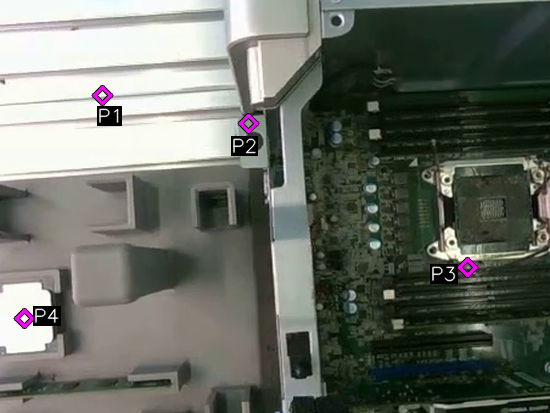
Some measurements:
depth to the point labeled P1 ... 0.387 m
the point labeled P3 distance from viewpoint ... 0.354 m
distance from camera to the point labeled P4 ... 0.349 m
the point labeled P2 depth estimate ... 0.228 m
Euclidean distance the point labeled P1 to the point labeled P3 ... 0.311 m
